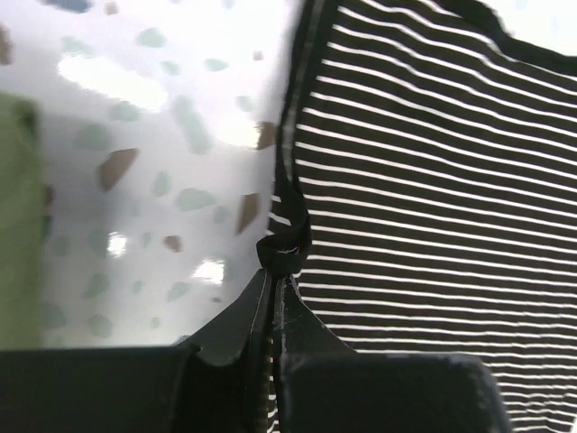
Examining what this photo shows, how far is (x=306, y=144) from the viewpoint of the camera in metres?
0.20

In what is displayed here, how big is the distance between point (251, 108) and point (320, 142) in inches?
1.72

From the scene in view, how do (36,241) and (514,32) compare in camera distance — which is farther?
(514,32)

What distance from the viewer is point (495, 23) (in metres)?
0.22

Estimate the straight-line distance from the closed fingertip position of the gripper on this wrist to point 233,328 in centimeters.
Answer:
6.3

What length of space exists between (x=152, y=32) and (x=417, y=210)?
0.602 ft

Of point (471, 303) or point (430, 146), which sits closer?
point (430, 146)

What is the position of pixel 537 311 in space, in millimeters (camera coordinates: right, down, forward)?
(192, 73, 275)

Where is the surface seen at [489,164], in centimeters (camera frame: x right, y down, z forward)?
(13.2, -3.7, 23.5)

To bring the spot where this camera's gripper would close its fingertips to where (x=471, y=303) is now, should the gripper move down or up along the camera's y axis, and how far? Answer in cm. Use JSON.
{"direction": "down", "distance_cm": 3.8}

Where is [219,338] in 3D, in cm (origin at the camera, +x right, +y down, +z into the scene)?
(-1.7, 2.7, 7.9)

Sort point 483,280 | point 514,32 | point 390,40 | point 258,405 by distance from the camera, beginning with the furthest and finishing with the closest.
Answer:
1. point 483,280
2. point 514,32
3. point 390,40
4. point 258,405

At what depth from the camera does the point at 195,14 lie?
0.577ft

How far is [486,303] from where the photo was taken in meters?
0.26

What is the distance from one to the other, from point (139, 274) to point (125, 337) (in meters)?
0.04

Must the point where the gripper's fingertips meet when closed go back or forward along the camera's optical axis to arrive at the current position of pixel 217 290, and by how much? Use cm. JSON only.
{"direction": "forward", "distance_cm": 6.4}

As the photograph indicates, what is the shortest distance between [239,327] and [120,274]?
0.14 meters

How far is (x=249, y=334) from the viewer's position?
3.21 inches

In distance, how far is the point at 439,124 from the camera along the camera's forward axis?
0.22 m

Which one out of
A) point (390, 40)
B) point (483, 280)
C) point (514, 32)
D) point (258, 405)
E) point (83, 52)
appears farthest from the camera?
point (483, 280)

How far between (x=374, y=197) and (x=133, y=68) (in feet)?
0.50

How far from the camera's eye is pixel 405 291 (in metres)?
0.24

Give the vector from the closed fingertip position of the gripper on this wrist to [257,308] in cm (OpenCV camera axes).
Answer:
(-0.2, 0.1, -4.9)

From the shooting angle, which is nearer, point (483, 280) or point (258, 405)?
point (258, 405)

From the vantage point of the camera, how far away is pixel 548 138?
24.1 centimetres

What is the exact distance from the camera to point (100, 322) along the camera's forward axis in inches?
7.82

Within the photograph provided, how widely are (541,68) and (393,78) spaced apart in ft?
0.35
